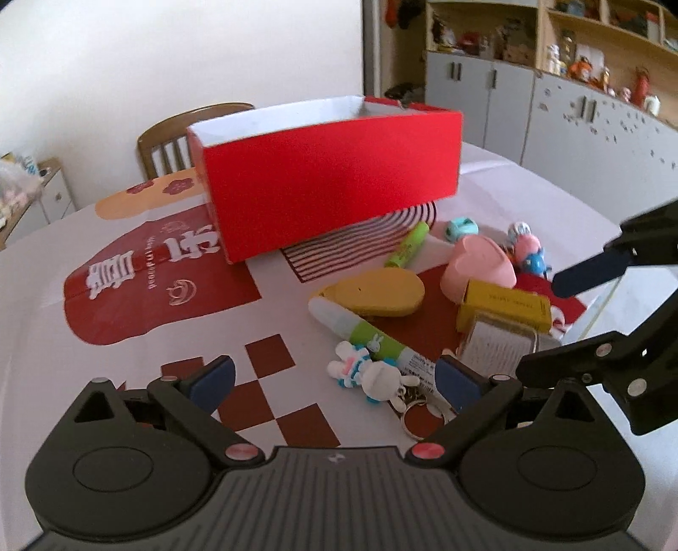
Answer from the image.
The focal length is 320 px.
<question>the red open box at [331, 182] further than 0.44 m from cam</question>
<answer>No</answer>
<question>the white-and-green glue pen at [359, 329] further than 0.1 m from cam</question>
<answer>Yes</answer>
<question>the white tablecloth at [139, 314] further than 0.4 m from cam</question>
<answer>No</answer>
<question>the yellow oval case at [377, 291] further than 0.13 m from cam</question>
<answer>Yes</answer>
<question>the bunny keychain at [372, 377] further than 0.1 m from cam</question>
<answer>Yes</answer>
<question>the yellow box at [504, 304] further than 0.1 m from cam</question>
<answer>Yes</answer>
